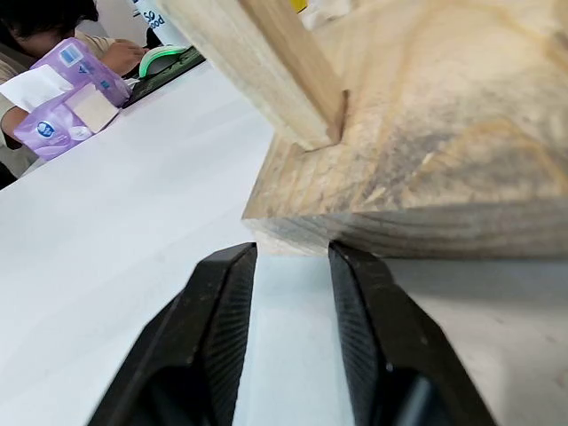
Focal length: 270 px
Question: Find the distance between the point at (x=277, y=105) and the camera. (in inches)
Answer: Depth: 3.8 in.

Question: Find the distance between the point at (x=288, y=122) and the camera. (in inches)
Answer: Depth: 4.0 in.

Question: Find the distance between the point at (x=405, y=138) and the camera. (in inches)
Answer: Depth: 3.4 in.

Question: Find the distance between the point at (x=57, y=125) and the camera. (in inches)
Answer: Depth: 16.2 in.

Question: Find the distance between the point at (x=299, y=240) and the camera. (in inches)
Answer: Depth: 4.1 in.

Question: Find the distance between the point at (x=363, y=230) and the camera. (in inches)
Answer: Depth: 3.4 in.

